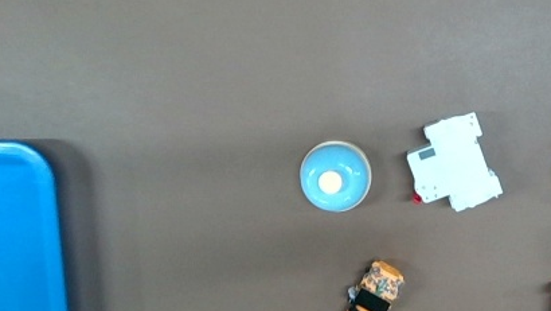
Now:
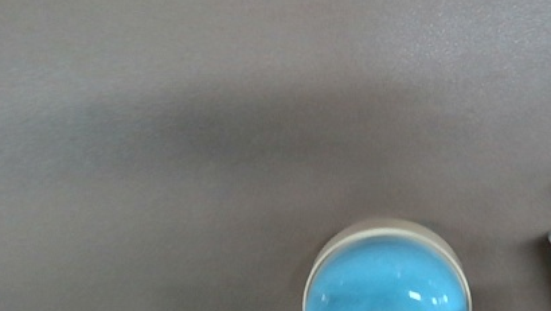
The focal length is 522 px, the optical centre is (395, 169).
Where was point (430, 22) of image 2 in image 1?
[361, 58]
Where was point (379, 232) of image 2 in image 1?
[334, 142]
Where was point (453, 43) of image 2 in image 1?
[370, 67]
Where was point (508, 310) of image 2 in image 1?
[389, 184]
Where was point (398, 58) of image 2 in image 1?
[347, 72]
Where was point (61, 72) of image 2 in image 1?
[206, 68]
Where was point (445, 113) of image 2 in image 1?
[365, 96]
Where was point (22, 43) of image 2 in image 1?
[192, 55]
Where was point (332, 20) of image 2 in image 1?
[321, 55]
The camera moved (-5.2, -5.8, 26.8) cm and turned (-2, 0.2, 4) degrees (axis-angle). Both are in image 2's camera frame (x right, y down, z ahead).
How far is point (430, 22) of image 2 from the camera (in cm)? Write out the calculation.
Same point in image 1: (361, 58)
Lens distortion: small
With the camera's turn undone = (361, 58) rotated by (2, -0.2, -4) degrees = (351, 42)
Shift in x = 351 − 430 = -79 px
Pixels from centre = 351 − 395 = -44 px
Depth = (focal length × move right − pixels from centre × move ahead) ÷ shift = (522 × (-5.2) − (-44) × 26.8) ÷ (-79) = (-2714.4 − (-1179.2)) ÷ (-79) = -1535.2 ÷ (-79) = 19.4 cm
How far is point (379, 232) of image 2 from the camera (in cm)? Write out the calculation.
Same point in image 1: (334, 142)
Lens distortion: small
With the camera's turn undone = (334, 142) rotated by (2, -0.2, -4) degrees = (330, 128)
Shift in y = 128 − 232 = -104 px
Pixels from centre = 128 − 169 = -41 px
Depth = (focal length × move down − pixels from centre × move ahead) ÷ shift = (522 × (-5.8) − (-41) × 26.8) ÷ (-104) = (-3027.6 − (-1098.8)) ÷ (-104) = -1928.8 ÷ (-104) = 18.5 cm
